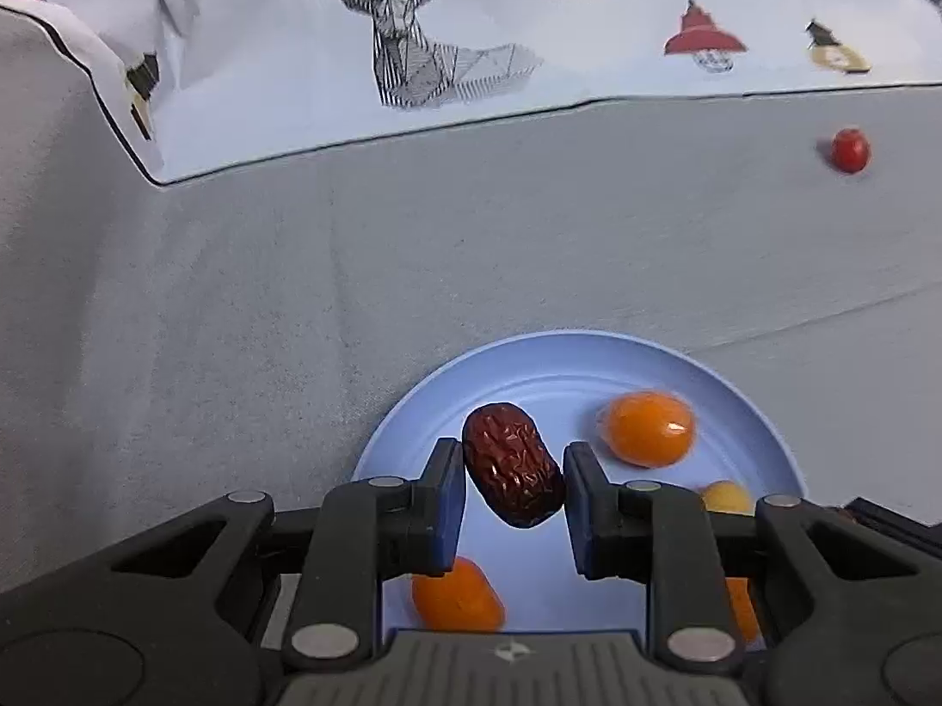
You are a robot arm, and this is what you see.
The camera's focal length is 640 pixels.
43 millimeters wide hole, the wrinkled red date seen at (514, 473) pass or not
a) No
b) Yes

b

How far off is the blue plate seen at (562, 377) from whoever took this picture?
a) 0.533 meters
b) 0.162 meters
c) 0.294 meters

c

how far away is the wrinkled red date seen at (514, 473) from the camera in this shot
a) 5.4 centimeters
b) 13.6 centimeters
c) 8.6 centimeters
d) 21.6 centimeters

b

